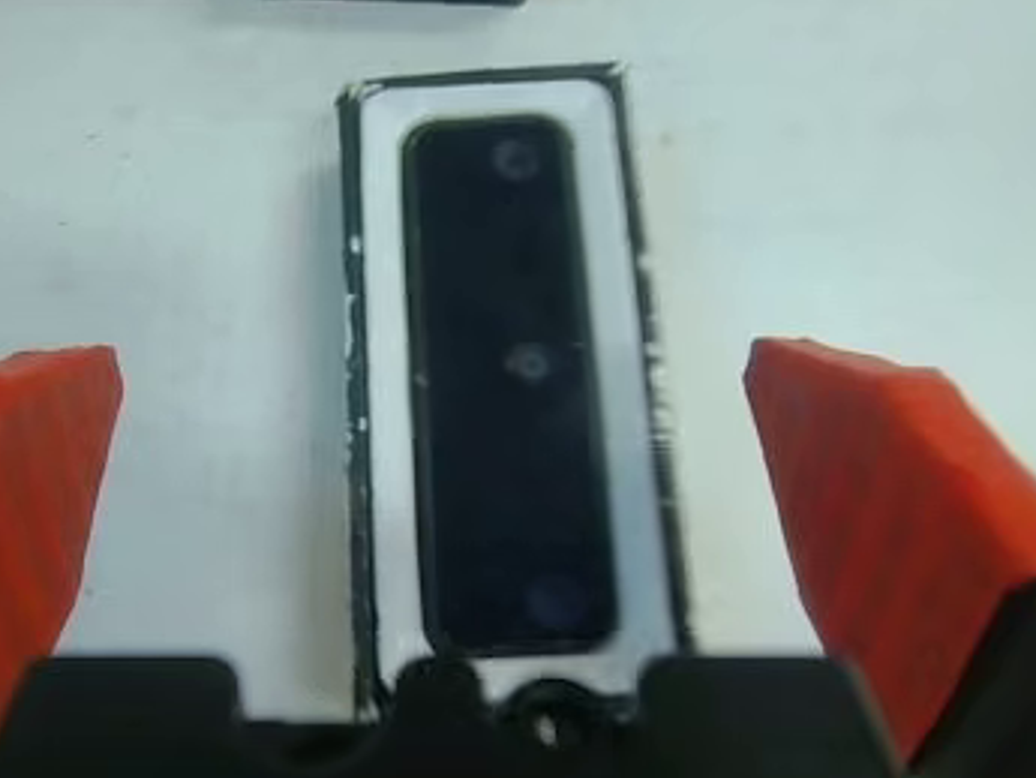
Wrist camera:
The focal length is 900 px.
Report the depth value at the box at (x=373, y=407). roughly 13.6 cm
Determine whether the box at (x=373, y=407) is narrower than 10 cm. yes
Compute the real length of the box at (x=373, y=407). roughly 9.7 cm
